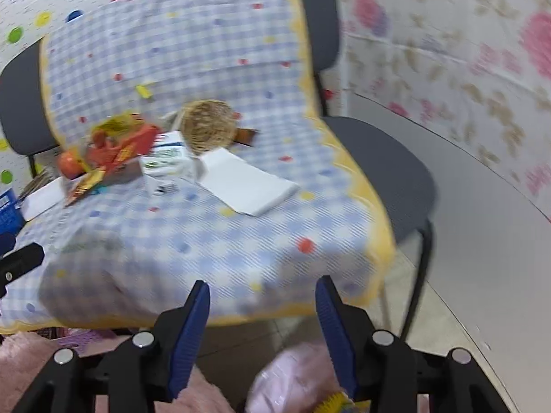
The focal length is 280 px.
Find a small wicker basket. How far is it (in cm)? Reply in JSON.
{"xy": [207, 126], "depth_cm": 41.4}
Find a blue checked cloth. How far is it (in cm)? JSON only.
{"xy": [125, 252], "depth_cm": 27.6}
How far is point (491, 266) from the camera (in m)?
0.437
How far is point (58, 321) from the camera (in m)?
0.263
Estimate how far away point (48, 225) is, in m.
0.358
